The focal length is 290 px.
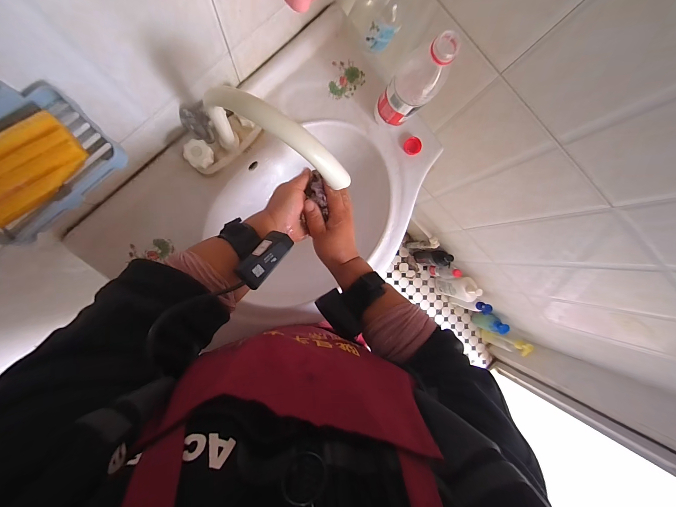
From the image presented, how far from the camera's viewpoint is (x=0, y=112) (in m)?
0.245

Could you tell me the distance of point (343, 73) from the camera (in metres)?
0.527

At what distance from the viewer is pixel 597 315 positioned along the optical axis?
2.619 ft

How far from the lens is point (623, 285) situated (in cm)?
64.9

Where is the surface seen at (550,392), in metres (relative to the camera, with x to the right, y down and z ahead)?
(0.797, 0.519, 1.082)

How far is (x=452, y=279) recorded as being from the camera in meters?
1.227

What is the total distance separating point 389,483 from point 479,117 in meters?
0.610

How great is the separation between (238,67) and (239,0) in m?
0.099

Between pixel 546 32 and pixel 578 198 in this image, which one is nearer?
pixel 546 32

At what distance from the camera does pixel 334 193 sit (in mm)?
412

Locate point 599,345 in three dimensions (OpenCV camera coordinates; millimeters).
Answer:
(796, 281, 880)

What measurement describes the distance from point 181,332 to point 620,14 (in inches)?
22.89

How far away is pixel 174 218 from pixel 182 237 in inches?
1.38

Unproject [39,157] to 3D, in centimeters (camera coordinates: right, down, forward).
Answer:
(-26.0, -8.4, 25.2)

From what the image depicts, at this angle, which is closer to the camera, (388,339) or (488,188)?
(388,339)

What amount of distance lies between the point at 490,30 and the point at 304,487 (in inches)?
23.29

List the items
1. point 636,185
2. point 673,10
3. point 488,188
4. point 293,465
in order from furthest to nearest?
point 488,188 → point 636,185 → point 673,10 → point 293,465

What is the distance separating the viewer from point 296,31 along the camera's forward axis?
1.597ft

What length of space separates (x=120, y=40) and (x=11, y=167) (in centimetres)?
15.5

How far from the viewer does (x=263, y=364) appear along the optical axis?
235 millimetres

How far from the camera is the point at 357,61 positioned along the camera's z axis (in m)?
0.531

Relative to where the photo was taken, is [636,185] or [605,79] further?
[636,185]

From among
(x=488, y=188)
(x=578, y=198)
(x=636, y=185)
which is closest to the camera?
(x=636, y=185)
